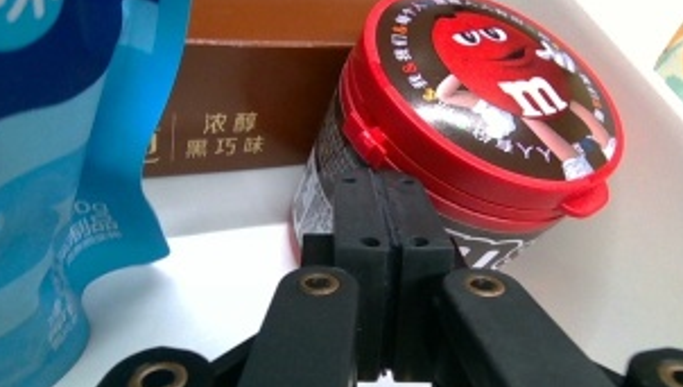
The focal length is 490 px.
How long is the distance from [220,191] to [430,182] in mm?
89

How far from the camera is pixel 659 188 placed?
11.9 centimetres

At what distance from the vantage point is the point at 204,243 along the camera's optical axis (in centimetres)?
14.7

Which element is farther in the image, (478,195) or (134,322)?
(134,322)

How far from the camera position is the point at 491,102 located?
0.101m

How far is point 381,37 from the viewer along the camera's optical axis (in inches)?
4.15

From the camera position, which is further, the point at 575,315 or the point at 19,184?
the point at 575,315

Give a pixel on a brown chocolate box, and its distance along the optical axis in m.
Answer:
(256, 75), 0.134 m

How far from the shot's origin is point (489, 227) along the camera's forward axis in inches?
3.69

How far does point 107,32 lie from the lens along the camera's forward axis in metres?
0.071

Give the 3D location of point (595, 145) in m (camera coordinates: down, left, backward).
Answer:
(-0.010, -0.053, -0.102)

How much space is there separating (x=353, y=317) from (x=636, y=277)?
0.315ft

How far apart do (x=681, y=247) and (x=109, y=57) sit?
0.127 m

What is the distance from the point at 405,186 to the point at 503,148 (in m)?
0.022

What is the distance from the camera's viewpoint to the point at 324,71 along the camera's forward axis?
5.56 inches

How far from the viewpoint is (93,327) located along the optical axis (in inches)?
4.87

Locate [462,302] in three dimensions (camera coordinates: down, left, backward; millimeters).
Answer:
(15, -17, -68)

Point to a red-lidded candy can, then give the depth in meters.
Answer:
(480, 87), 0.102 meters

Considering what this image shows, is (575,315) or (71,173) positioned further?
(575,315)
